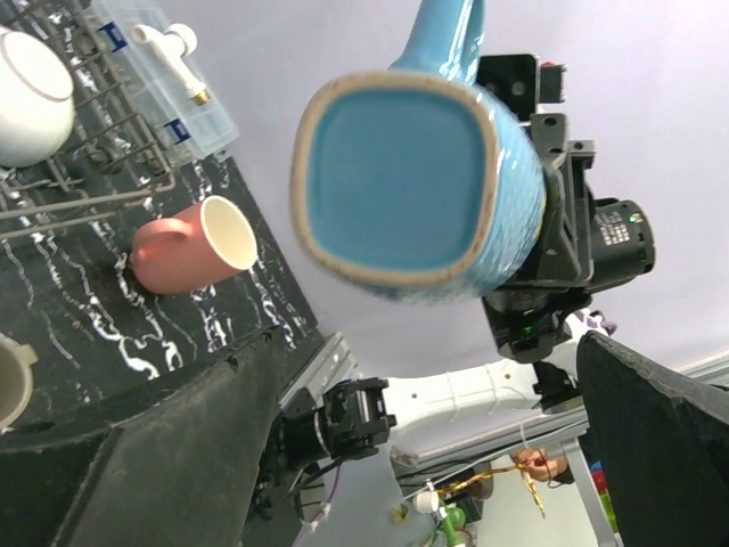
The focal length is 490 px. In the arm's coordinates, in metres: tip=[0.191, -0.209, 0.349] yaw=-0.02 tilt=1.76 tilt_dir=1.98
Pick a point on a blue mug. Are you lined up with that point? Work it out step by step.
Blue mug: pixel (419, 190)
Where the gripper would land if it went straight down: left of the image
Error right in the image ≈ -0.045 m (measured in the arm's xy plane; from this camera angle, the point appears right of the landing spot)
Error up in the image ≈ -0.018 m
Image right, in the arm's axes = (cos(yaw), sin(yaw)) = (cos(-0.02), sin(-0.02)) = (1.000, -0.020)
Image up, in the arm's axes = (-sin(yaw), cos(yaw)) = (0.020, 1.000)
Move = error right × image right + error up × image up = -0.045 × (1.000, -0.020) + (-0.018) × (0.020, 1.000) = (-0.045, -0.017) m
New position = tip + move = (0.191, -0.209) + (-0.045, -0.017) = (0.146, -0.226) m
Distance to move = √((-0.045)² + (-0.017)²) = 0.048 m
Lined up (within 0.02 m)? 0.048 ≥ 0.02, so no
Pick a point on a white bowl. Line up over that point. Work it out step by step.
White bowl: pixel (17, 80)
Where the gripper would land if it went straight down: left of the image
Error right in the image ≈ -0.195 m (measured in the arm's xy plane; from this camera angle, the point appears right of the landing spot)
Error up in the image ≈ 0.283 m
Image right, in the arm's axes = (cos(yaw), sin(yaw)) = (cos(-0.02), sin(-0.02)) = (1.000, -0.020)
Image up, in the arm's axes = (-sin(yaw), cos(yaw)) = (0.020, 1.000)
Move = error right × image right + error up × image up = -0.195 × (1.000, -0.020) + 0.283 × (0.020, 1.000) = (-0.189, 0.287) m
New position = tip + move = (0.191, -0.209) + (-0.189, 0.287) = (0.002, 0.078) m
Distance to move = √((-0.189)² + 0.287²) = 0.344 m
Lined up to begin with (within 0.02 m)? 0.344 ≥ 0.02, so no
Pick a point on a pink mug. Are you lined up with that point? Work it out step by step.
Pink mug: pixel (195, 247)
Where the gripper would land if it went straight down: left of the image
Error right in the image ≈ -0.016 m (measured in the arm's xy plane; from this camera angle, the point appears right of the landing spot)
Error up in the image ≈ 0.315 m
Image right, in the arm's axes = (cos(yaw), sin(yaw)) = (cos(-0.02), sin(-0.02)) = (1.000, -0.020)
Image up, in the arm's axes = (-sin(yaw), cos(yaw)) = (0.020, 1.000)
Move = error right × image right + error up × image up = -0.016 × (1.000, -0.020) + 0.315 × (0.020, 1.000) = (-0.010, 0.315) m
New position = tip + move = (0.191, -0.209) + (-0.010, 0.315) = (0.181, 0.106) m
Distance to move = √((-0.010)² + 0.315²) = 0.315 m
Lined up (within 0.02 m)? 0.315 ≥ 0.02, so no
